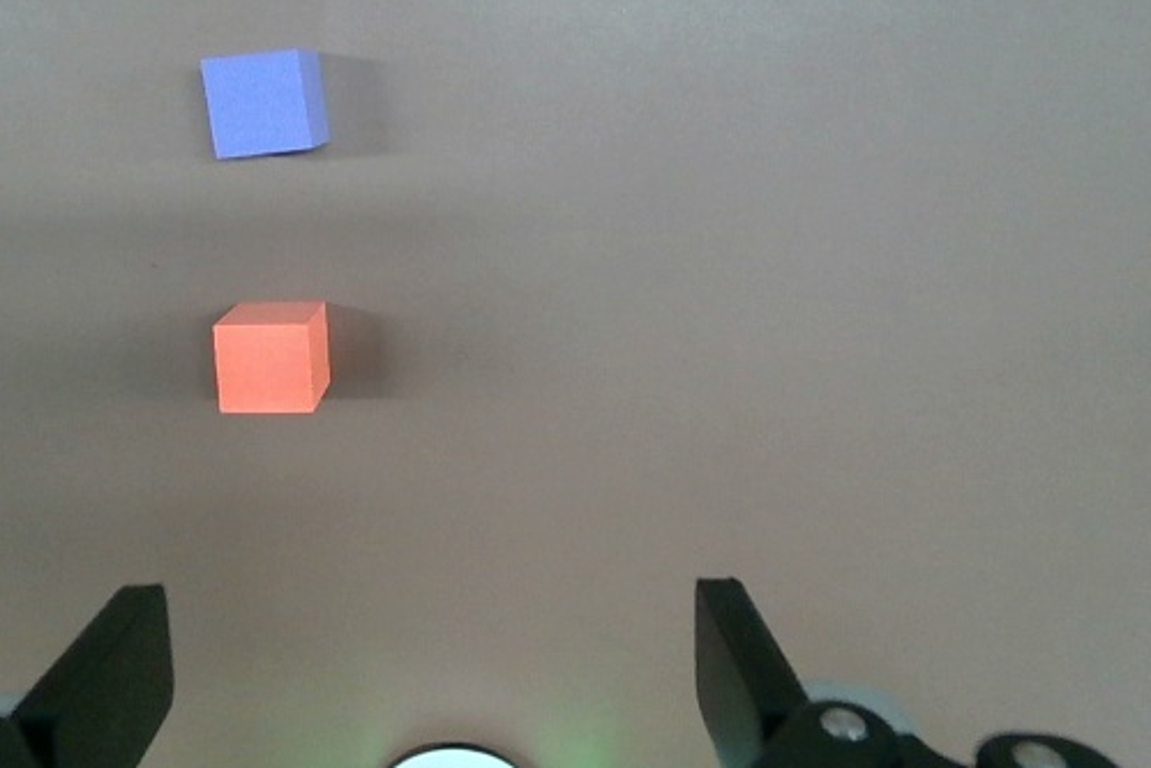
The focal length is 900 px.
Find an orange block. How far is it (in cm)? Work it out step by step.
Location: (268, 342)
Edge pixels: (272, 303), (272, 411)
Size in pixels = 411 - 303 = 108 px
Actual size ~ 7.3 cm
Depth = focal length * actual size / size in pixels = 900 * 7.3 / 108 = 60.8 cm
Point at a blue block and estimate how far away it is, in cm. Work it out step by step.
Location: (264, 95)
Edge pixels: (260, 54), (271, 153)
Size in pixels = sqrt((271 - 260)**2 + (153 - 54)**2) = 100 px
Actual size ~ 5.9 cm
Depth = focal length * actual size / size in pixels = 900 * 5.9 / 100 = 53.1 cm
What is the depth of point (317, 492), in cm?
66.4
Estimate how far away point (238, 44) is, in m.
0.588
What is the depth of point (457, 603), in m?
0.685
